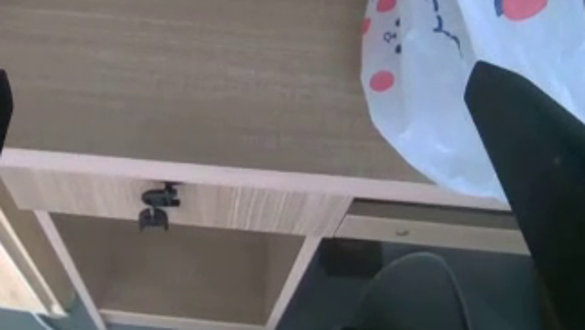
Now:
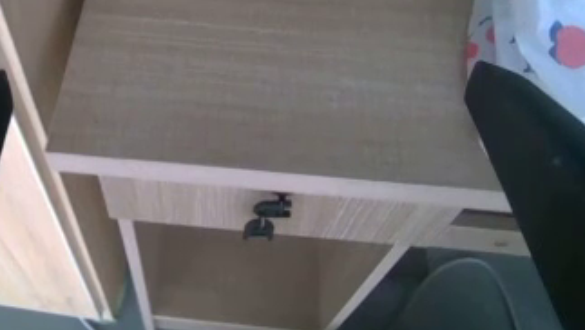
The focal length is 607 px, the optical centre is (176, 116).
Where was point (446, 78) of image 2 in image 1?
[333, 67]
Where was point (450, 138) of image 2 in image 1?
[330, 126]
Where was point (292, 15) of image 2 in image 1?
[189, 6]
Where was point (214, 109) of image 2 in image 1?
[100, 99]
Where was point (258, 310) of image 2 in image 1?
[204, 304]
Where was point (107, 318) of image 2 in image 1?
[58, 312]
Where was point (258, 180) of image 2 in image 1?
[137, 168]
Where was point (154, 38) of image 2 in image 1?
[49, 30]
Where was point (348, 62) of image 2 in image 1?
[239, 52]
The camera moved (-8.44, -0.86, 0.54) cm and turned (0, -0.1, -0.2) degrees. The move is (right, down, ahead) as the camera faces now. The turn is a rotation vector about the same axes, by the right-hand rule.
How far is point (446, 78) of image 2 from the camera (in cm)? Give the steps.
Same point in image 1: (333, 67)
Lens distortion: small
Corrected for the turn = (333, 67) rotated by (0, 0.1, 0.2) degrees = (334, 68)
Shift in x = 334 - 446 = -112 px
Pixels from centre = 334 - 176 = 158 px
Depth = (focal length × move right - pixels from centre × move ahead) / shift = (607 × (-8.44) - 158 × 0.54) / (-112) = (-5123.08 - 85.32) / (-112) = -5208.4 / (-112) = 46.5 cm
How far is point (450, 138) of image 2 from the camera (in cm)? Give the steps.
Same point in image 1: (330, 126)
Lens distortion: small
Corrected for the turn = (330, 126) rotated by (0, 0.1, 0.2) degrees = (331, 127)
Shift in x = 331 - 450 = -119 px
Pixels from centre = 331 - 176 = 155 px
Depth = (focal length × move right - pixels from centre × move ahead) / shift = (607 × (-8.44) - 155 × 0.54) / (-119) = (-5123.08 - 83.7) / (-119) = -5206.78 / (-119) = 43.8 cm
